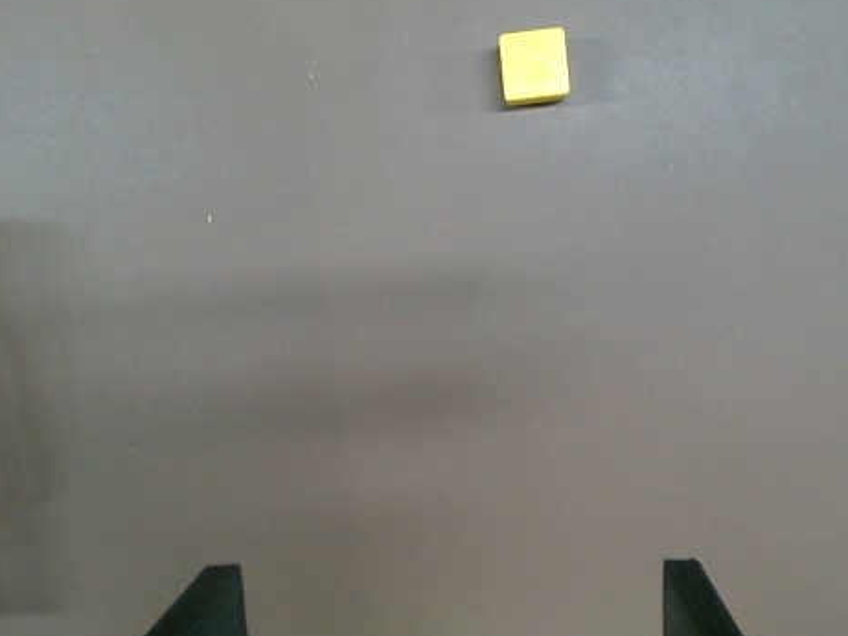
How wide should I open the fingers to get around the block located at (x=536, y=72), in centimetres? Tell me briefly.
Something like 4.9 cm.
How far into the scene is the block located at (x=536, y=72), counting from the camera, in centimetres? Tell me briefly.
About 54.7 cm.
